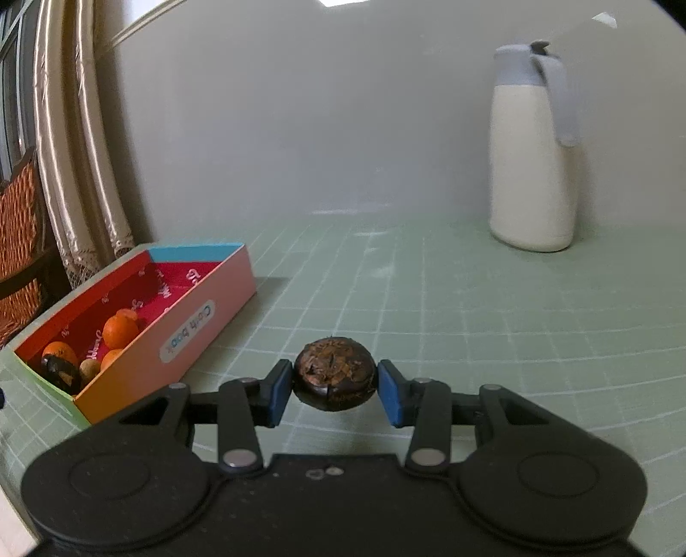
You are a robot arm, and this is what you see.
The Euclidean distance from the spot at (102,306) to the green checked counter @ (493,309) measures 0.413m.
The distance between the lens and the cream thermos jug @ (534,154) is 0.284m.
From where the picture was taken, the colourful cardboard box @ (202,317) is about 0.256m away.
